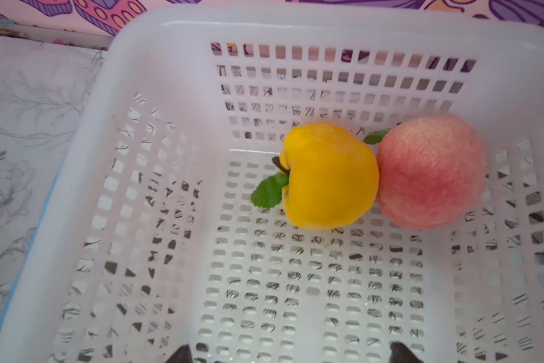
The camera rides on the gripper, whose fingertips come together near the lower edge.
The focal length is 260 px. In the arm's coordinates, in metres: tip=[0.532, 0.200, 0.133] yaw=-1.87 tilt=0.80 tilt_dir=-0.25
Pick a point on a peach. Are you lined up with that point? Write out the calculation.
Peach: at (430, 170)
Going straight down, the gripper lands at: (299, 335)
Gap right in the image ≈ 0.079 m
Gap up in the image ≈ 0.090 m
Image right, in the arm's axes = (cos(yaw), sin(yaw)) = (cos(-1.87), sin(-1.87)) = (-0.295, -0.956)
Image up, in the arm's axes = (-sin(yaw), cos(yaw)) = (0.956, -0.295)
Move = gap right × image right + gap up × image up = 0.079 × (-0.295, -0.956) + 0.090 × (0.956, -0.295) = (0.063, -0.102) m
Target = tip + move = (0.532, 0.200) + (0.063, -0.102) = (0.595, 0.098) m
Distance to move = √(0.063² + (-0.102)²) = 0.120 m
Lined up (within 0.02 m)? 0.120 ≥ 0.02, so no
